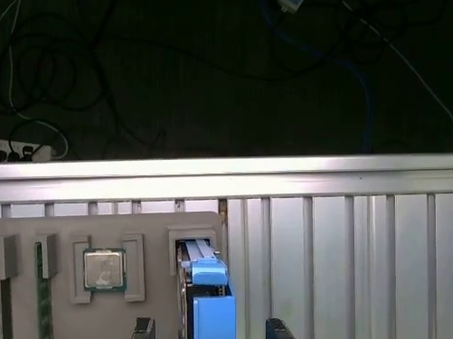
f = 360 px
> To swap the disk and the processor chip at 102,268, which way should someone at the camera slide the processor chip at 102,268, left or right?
right
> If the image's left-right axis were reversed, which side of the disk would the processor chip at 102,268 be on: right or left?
right
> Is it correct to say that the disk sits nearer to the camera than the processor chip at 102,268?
yes
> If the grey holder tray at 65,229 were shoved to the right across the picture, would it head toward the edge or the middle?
the middle
